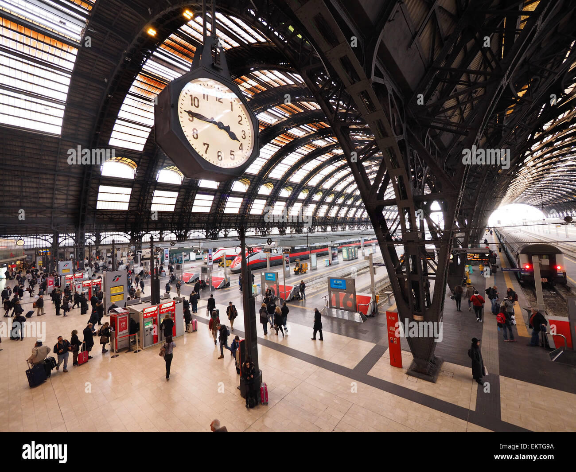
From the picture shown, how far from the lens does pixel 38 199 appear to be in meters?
25.6

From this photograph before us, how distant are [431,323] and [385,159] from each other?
16.5ft

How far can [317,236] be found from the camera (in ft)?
70.9

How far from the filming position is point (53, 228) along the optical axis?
27.2 metres

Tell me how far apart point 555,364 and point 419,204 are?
650 centimetres

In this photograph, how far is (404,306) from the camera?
7629 millimetres

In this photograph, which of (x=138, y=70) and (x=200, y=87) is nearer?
(x=200, y=87)

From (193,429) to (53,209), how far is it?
32.2 m

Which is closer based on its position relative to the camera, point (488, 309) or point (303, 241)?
point (488, 309)

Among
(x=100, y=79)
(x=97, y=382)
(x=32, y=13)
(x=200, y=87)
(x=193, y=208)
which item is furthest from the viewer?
(x=193, y=208)

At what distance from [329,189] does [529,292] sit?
3827cm

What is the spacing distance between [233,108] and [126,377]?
931 cm

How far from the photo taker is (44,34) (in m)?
15.5

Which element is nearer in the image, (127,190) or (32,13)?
(32,13)

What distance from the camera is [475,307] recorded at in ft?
38.1

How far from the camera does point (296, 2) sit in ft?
11.9

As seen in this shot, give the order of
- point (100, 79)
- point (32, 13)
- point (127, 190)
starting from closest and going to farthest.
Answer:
point (32, 13)
point (100, 79)
point (127, 190)

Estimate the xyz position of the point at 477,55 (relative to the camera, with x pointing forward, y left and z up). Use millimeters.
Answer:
(7855, -6174, 5892)

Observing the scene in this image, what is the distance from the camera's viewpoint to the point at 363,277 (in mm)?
24172

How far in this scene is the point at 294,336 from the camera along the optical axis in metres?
10.9

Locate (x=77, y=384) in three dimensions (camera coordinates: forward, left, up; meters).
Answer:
(7.64, 6.66, -4.70)

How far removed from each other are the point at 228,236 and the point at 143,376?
34.8 meters

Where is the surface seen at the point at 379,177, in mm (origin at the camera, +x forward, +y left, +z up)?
(7094, -2706, 1721)
